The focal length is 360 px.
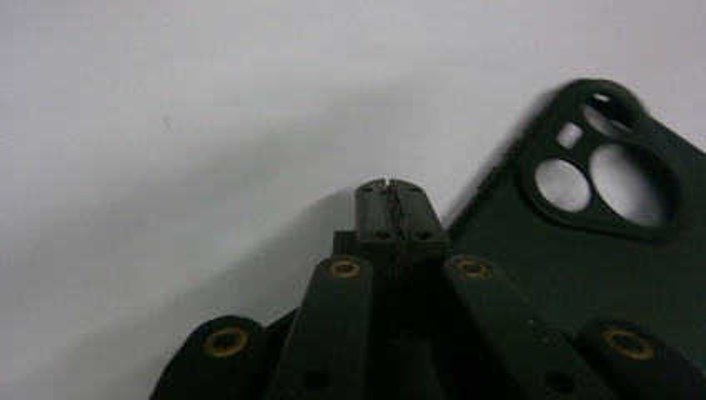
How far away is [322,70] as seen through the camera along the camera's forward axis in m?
0.13

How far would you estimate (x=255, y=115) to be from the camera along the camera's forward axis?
11.9 centimetres

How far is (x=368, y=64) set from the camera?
0.13 metres

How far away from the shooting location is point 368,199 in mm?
91

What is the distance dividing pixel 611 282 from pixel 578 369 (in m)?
0.07

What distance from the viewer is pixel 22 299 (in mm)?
91

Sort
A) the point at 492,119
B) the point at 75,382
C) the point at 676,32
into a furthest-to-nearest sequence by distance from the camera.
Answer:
the point at 676,32, the point at 492,119, the point at 75,382

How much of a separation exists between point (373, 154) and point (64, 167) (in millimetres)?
93

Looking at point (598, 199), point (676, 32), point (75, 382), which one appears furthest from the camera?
point (676, 32)

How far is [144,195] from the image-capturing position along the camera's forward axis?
105 millimetres

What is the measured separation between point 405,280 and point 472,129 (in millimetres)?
72

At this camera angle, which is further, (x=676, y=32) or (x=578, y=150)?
(x=676, y=32)

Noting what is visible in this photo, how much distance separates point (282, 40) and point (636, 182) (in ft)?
0.43

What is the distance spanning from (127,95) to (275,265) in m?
0.07

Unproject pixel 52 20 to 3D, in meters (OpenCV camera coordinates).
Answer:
(-0.103, -0.062, 0.123)

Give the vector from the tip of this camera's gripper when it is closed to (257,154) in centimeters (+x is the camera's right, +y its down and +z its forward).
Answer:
(-4.0, -2.1, 0.1)

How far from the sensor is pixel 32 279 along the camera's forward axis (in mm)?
93

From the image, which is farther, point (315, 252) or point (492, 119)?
point (492, 119)

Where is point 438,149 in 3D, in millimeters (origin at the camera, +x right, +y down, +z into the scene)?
(30, -17, 122)

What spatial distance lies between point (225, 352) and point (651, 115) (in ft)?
0.55

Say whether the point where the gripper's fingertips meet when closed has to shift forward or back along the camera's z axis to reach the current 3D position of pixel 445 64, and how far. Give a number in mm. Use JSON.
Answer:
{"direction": "forward", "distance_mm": 24}

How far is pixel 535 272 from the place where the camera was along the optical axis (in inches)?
3.95

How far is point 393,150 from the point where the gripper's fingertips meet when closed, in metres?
0.02

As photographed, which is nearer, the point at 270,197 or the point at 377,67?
the point at 270,197

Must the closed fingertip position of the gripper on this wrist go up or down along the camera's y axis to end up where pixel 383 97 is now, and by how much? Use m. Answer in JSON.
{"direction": "up", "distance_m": 0.043}

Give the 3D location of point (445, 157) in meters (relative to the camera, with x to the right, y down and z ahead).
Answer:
(0.032, -0.014, 0.121)

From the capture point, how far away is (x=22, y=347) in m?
0.09
